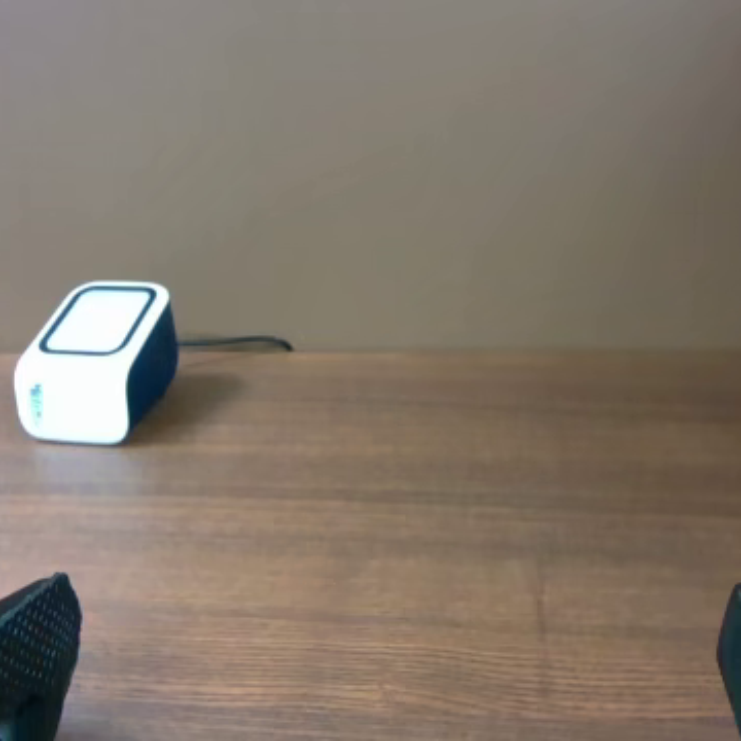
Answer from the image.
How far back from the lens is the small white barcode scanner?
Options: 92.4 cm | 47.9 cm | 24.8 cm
47.9 cm
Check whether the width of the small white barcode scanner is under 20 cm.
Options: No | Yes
Yes
